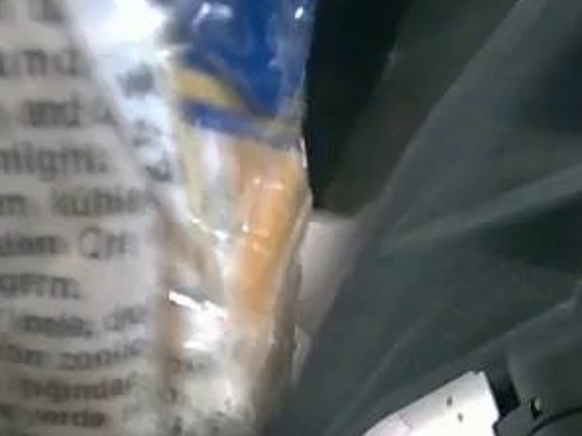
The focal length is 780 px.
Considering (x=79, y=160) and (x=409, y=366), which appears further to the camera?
(x=409, y=366)

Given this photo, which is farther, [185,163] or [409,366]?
[409,366]

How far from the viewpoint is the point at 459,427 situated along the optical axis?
0.497m

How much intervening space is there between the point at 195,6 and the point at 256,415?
0.039 meters

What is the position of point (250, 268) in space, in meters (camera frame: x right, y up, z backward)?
(-0.003, -0.004, -0.065)

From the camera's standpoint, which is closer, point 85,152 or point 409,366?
point 85,152

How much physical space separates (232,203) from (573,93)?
0.137ft

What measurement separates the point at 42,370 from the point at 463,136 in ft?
0.143

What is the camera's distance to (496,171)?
79 millimetres

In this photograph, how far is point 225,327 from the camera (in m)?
0.066

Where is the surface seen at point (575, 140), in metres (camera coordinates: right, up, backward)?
(0.029, 0.008, -0.087)

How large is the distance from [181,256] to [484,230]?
35 millimetres

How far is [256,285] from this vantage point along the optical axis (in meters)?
0.067

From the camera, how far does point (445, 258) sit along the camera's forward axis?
0.078 metres

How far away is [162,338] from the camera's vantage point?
0.203 ft

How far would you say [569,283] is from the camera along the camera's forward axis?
0.103 m

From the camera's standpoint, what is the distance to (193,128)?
0.189 feet

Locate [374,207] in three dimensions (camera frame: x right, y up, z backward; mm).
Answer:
(7, 1, -72)

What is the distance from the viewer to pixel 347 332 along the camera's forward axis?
7.5cm

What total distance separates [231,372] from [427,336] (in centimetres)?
2.3
